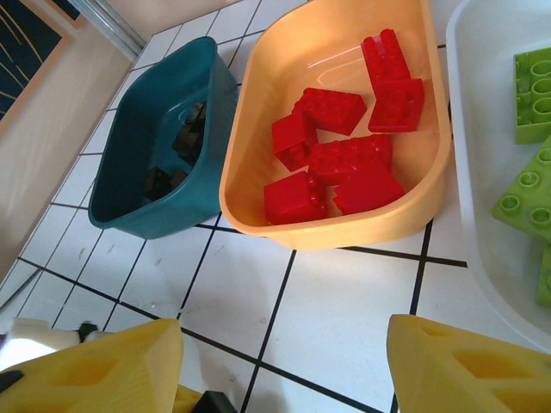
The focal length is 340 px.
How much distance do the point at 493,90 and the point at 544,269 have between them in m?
0.143

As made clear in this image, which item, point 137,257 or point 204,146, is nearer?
point 204,146

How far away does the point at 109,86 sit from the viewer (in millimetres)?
721

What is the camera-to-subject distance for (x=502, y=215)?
18.8 centimetres

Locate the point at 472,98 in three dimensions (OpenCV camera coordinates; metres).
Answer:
(0.146, -0.083, 0.250)

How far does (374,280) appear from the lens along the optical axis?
237 millimetres

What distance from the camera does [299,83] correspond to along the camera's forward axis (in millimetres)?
367

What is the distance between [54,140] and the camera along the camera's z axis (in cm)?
64.3

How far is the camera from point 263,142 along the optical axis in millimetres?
321

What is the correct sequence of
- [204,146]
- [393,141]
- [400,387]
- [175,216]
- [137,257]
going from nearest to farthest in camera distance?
[400,387] → [393,141] → [204,146] → [175,216] → [137,257]

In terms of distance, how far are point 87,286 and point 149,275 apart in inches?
4.30

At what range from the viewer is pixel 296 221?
267 millimetres

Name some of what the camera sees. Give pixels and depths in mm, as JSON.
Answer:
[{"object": "teal tub", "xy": [139, 198], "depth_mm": 416}, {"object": "orange tub", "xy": [344, 227], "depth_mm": 202}, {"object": "white tub", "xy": [469, 172], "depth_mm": 174}]

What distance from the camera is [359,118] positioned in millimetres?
302

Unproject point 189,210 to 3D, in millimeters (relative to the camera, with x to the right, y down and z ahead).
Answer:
(-81, 0, 321)

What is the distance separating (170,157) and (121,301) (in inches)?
7.35

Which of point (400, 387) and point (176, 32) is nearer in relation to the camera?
point (400, 387)

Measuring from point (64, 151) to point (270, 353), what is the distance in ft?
2.022
